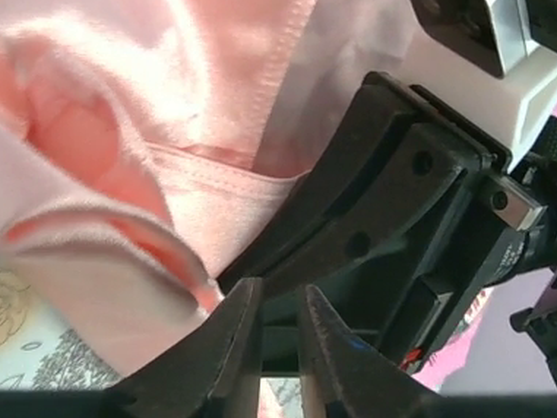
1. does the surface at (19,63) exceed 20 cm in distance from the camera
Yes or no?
No
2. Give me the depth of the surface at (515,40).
16.4 cm
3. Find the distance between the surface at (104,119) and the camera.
10.4 cm
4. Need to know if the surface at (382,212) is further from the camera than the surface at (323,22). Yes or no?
No
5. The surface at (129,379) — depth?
8.5 cm
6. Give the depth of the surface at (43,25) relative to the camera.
10.1 cm
